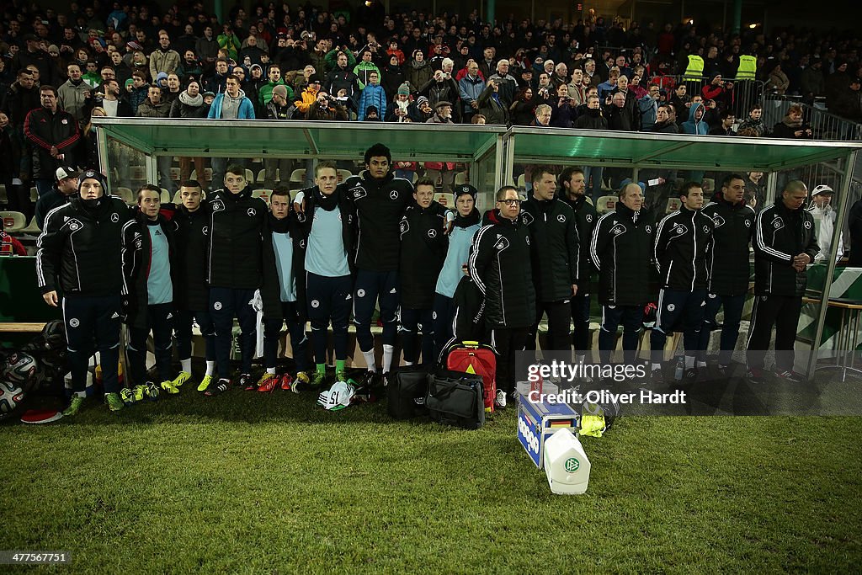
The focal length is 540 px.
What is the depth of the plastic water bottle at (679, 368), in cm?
562.9
